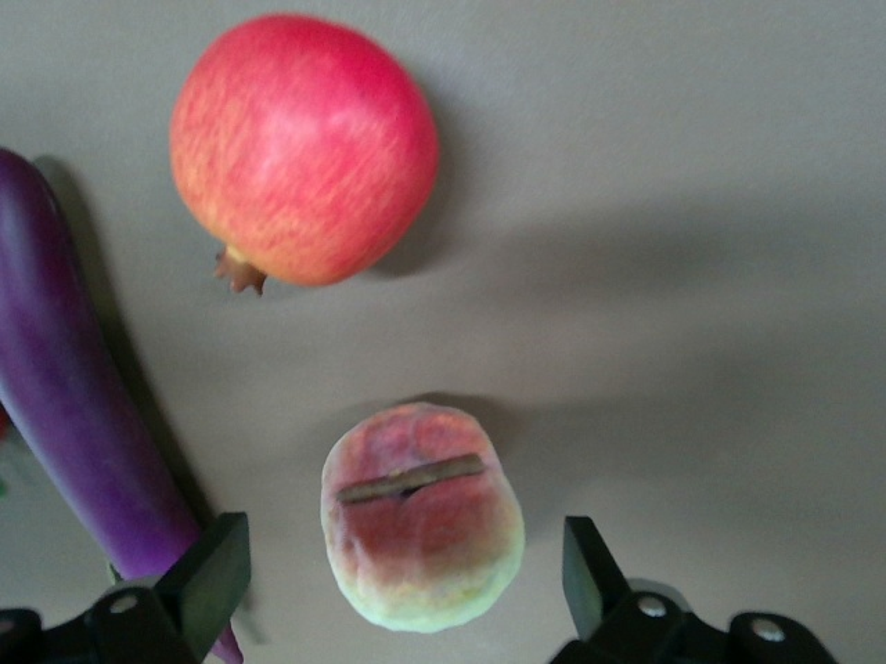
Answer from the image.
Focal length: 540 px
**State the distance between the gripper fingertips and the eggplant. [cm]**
Right now, the eggplant is 14.4 centimetres from the gripper tips.

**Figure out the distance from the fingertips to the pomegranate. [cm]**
The straight-line distance between the gripper tips and the pomegranate is 11.2 centimetres.

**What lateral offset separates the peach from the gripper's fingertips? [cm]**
Seen from the wrist camera, the peach is offset from the fingertips by 0.3 centimetres to the right.

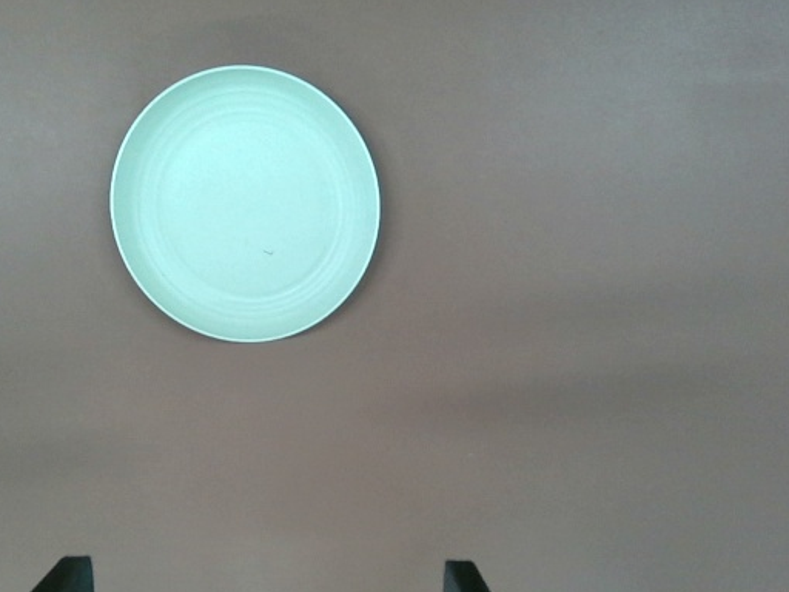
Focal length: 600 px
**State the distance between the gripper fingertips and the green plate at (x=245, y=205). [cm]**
Right now, the green plate is 40.6 centimetres from the gripper tips.

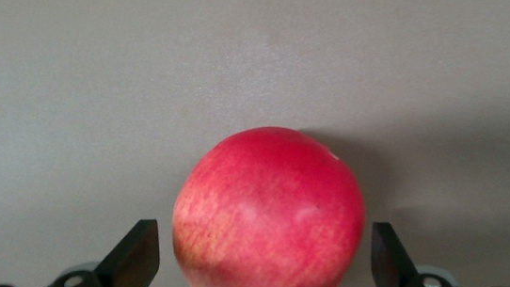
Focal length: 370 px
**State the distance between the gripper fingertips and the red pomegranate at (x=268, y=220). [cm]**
Right now, the red pomegranate at (x=268, y=220) is 4.7 centimetres from the gripper tips.

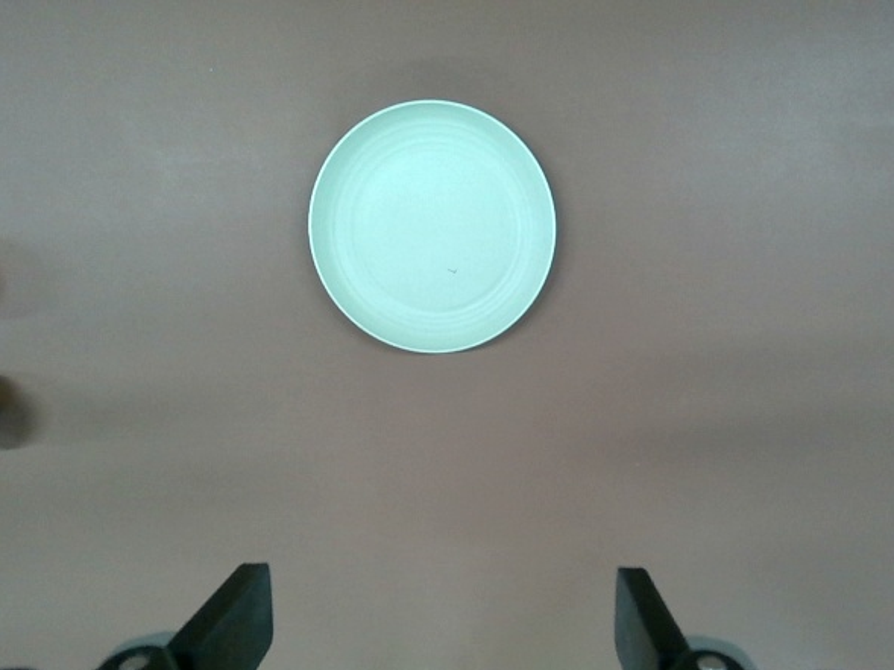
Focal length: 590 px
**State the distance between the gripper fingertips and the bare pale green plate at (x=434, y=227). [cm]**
Right now, the bare pale green plate at (x=434, y=227) is 43.9 centimetres from the gripper tips.

